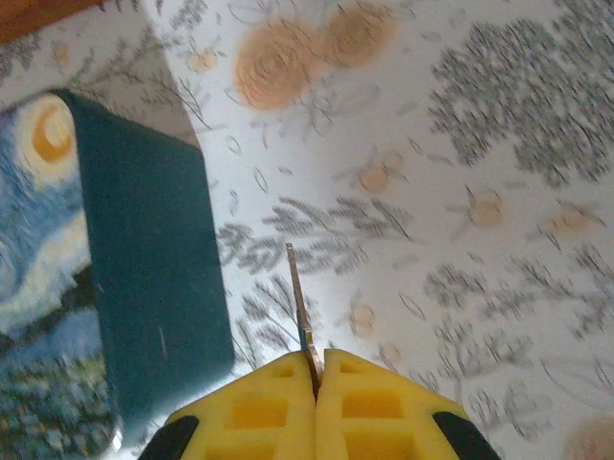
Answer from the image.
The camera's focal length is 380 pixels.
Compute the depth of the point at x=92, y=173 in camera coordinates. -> 12.7 centimeters.
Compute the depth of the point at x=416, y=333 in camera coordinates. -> 15.8 centimeters.
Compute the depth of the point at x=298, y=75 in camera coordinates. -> 18.0 centimeters.
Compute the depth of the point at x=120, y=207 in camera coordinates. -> 13.6 centimeters.
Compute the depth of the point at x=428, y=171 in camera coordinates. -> 15.8 centimeters.
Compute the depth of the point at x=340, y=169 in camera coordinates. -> 17.2 centimeters.
